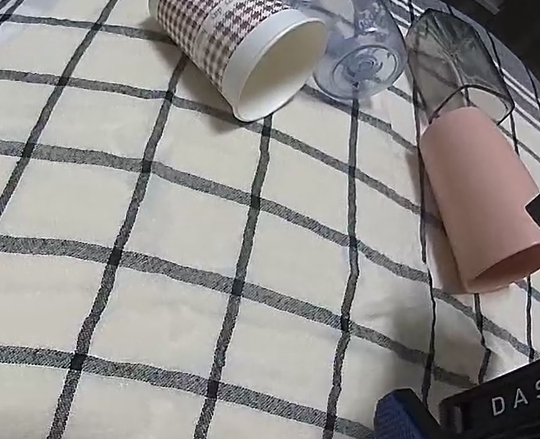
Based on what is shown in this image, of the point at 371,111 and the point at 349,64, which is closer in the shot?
the point at 349,64

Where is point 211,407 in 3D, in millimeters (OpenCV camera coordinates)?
(-24, 81, 199)

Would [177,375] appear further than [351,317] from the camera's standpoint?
No

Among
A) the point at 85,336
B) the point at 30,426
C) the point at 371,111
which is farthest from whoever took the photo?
the point at 371,111

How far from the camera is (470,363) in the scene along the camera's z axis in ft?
0.901

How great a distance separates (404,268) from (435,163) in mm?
75

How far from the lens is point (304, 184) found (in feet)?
0.930

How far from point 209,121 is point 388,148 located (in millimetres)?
131

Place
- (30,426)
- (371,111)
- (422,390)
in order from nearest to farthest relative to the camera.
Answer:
(30,426) → (422,390) → (371,111)

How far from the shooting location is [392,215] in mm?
303

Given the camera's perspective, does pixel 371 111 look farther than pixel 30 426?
Yes

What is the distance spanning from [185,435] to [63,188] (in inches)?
5.02

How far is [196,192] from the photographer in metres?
0.248

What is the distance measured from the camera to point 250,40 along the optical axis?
239mm

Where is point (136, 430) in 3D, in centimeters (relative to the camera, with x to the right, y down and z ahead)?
(-5.2, 8.6, 18.1)

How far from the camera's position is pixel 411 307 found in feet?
0.896

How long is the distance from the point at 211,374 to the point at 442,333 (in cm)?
14.6

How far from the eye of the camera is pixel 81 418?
0.173 metres

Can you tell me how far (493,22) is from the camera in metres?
0.819

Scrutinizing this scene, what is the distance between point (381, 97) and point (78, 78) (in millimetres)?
220

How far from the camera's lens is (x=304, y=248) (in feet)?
0.857

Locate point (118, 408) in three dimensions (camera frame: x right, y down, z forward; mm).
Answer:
(-60, 77, 182)

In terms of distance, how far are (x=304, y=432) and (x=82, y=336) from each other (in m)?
0.110
